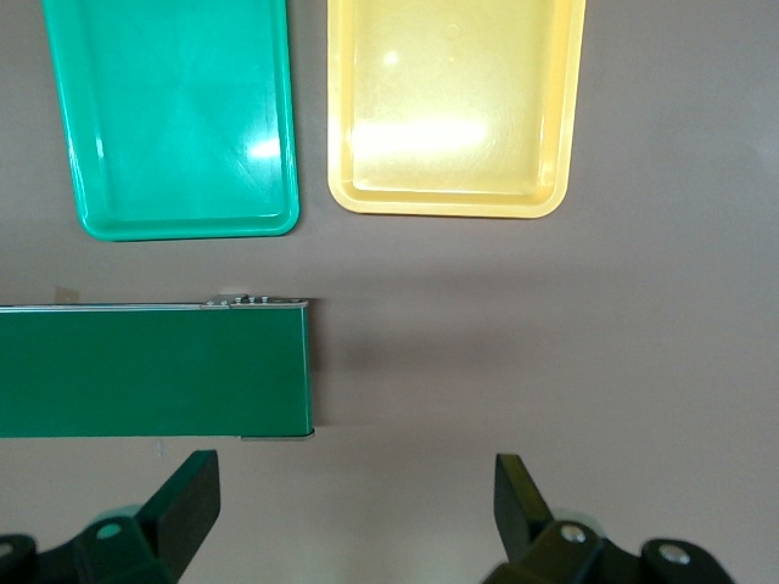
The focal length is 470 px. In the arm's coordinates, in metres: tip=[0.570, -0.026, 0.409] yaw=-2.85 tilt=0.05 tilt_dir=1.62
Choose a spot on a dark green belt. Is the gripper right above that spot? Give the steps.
Dark green belt: at (152, 371)
Where the gripper would land: (384, 286)
Gap right in the image: about -0.256 m
Gap up in the image: about -0.082 m
Image right, in the arm's axes = (cos(yaw), sin(yaw)) = (cos(-2.85), sin(-2.85)) = (-0.958, -0.287)
Image up, in the arm's axes = (-sin(yaw), cos(yaw)) = (0.287, -0.958)
Move = gap right * image right + gap up * image up = -0.256 * (-0.958, -0.287) + (-0.082) * (0.287, -0.958) = (0.222, 0.152) m
New position = tip + move = (0.570, -0.026) + (0.222, 0.152) = (0.792, 0.126) m
Distance to move = sqrt(0.222^2 + 0.152^2) = 0.269 m
Lined up (within 0.02 m)? 0.269 >= 0.02, so no
